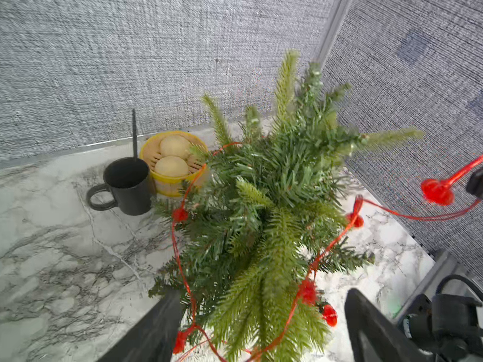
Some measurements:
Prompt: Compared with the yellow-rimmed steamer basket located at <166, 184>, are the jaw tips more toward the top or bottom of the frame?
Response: bottom

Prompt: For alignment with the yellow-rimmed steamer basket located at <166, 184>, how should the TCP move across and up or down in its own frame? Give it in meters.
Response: 0.212 left, 0.122 down

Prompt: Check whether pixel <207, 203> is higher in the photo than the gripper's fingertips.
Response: yes

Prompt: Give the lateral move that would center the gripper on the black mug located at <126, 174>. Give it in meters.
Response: 0.284 left

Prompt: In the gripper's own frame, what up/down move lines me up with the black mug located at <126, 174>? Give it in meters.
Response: 0.089 down

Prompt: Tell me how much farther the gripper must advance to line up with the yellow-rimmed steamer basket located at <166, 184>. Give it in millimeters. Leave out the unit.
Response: 356

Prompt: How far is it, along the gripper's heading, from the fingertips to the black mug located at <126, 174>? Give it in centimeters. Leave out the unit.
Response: 33.5

